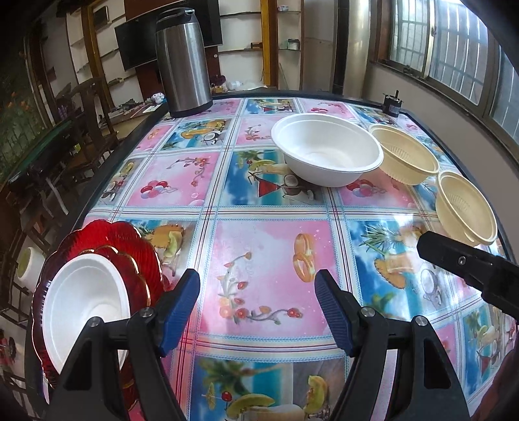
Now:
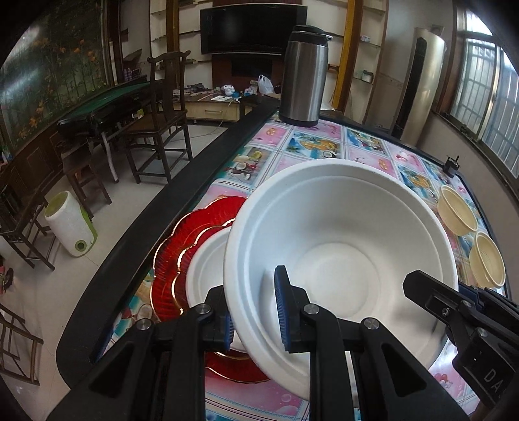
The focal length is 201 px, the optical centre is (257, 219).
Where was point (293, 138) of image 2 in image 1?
[175, 132]
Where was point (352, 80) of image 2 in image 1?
[279, 52]
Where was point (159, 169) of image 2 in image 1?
hidden
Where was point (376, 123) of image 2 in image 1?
[315, 88]
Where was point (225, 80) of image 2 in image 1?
[153, 89]
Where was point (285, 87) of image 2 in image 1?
[164, 81]
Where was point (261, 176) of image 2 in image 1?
[125, 190]
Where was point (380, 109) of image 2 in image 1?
[315, 73]
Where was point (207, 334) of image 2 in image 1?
on the gripper
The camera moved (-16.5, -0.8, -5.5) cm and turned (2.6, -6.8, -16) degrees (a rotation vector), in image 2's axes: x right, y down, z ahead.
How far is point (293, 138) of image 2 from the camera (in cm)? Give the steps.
Match in image 1: (175, 132)
Lens distortion: too large to triangulate
Depth ~ 46.1 cm
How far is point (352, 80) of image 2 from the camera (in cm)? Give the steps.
Match in image 1: (279, 52)
Lens distortion: too large to triangulate
Depth ~ 161.9 cm
